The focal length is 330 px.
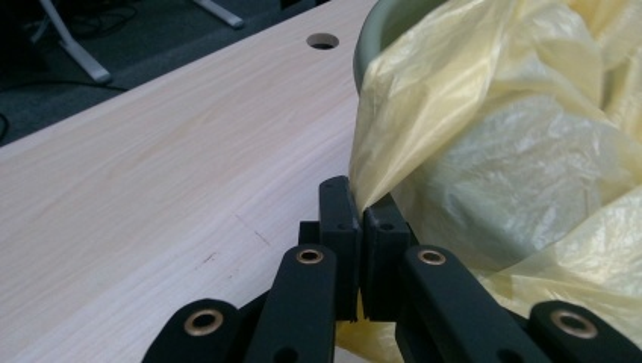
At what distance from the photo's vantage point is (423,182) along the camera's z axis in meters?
0.113

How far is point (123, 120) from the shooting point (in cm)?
37.8

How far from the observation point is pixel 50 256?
0.902ft

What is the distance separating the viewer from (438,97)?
0.296ft

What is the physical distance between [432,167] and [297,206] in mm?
214

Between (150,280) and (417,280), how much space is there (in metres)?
0.262

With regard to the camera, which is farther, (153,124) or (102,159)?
(153,124)

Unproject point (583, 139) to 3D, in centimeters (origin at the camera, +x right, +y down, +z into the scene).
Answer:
(8.8, -1.4, 10.9)

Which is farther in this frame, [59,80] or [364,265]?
[59,80]

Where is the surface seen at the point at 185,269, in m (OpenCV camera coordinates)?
(-0.113, 0.073, 0.272)

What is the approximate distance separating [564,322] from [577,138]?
0.079m

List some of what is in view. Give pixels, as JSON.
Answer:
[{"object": "yellow film", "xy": [423, 142]}]

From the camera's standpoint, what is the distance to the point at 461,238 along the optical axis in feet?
0.366

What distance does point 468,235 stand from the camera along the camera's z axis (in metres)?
0.109

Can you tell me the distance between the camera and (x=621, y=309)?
0.097 meters

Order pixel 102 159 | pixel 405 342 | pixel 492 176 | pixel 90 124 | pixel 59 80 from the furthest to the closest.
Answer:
pixel 59 80 > pixel 90 124 > pixel 102 159 > pixel 492 176 > pixel 405 342

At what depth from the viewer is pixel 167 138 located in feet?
1.190

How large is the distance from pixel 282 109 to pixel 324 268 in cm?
35.2
